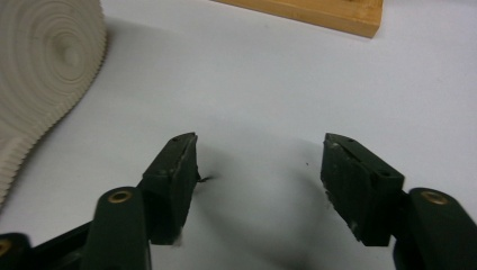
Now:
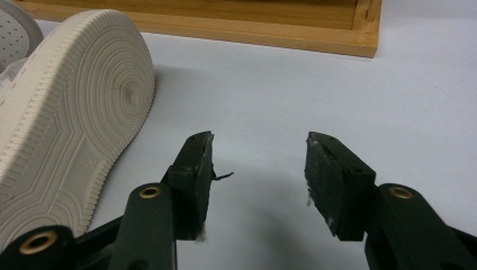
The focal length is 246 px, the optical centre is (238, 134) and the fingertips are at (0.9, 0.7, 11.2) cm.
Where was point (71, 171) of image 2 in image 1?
out of view
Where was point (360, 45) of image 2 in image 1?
[361, 21]
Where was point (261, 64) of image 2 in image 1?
[243, 31]
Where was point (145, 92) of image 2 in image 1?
[90, 51]
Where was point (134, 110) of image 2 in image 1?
[71, 73]
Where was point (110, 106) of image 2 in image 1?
[30, 63]
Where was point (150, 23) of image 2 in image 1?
out of view
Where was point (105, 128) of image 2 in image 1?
[21, 94]
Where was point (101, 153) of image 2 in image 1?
[15, 128]
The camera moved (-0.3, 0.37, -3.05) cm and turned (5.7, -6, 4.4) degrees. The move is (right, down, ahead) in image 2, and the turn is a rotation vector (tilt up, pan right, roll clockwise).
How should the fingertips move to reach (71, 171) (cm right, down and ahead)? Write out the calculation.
In image 1: out of view, so can't triangulate
Depth ≈ 12.2 cm
Right of the camera = (x − centre x) × depth / focal length = (71 − 238) × 12.2 / 246 = -8.3 cm
Down from the camera = (y − centre y) × depth / focal length = (171 − 134) × 12.2 / 246 = 1.8 cm
From the fingertips = (right, down, depth) − fingertips = (-8.3, 1.8, 12.2) − (0.9, 0.7, 11.2) = (-9.2, 1.1, 1.0) cm
Between the fingers? no
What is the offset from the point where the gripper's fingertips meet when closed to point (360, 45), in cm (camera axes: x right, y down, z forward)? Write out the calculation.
In image 1: (361, 21)
Lens distortion: small
Without the rotation = (361, 21) rotated by (-5.7, 6, -4.4) degrees = (380, 34)
Disparity in x = 380 − 360 = 20 px
Pixels from centre = 380 − 238 = 142 px
Depth = (focal length × move right − pixels from centre × move ahead) / disparity = (246 × (-0.3) − 142 × (-3.05)) / 20 = (-73.8 − (-433.1)) / 20 = 359.3 / 20 = 18.0 cm
Right of the camera ≈ 9.1 cm
Down from the camera ≈ -6.6 cm
From the fingertips = (right, down, depth) − fingertips = (9.1, -6.6, 18.0) − (0.9, 0.7, 11.2) = (8.2, -7.3, 6.8) cm
Between the fingers? no
